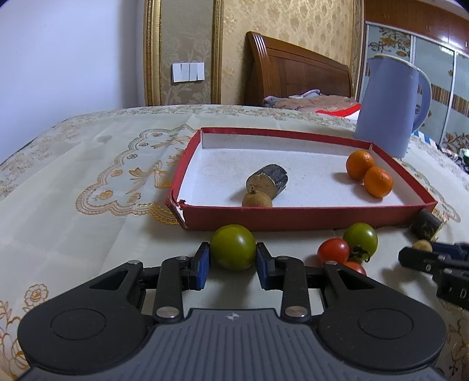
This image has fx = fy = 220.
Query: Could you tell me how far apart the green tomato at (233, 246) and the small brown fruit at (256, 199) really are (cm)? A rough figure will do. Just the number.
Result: 7
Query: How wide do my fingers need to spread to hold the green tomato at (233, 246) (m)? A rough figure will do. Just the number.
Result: 0.03
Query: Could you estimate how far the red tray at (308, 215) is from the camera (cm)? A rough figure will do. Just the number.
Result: 18
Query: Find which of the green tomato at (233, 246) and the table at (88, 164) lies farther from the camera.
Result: table
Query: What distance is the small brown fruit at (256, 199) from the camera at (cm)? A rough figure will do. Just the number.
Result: 20
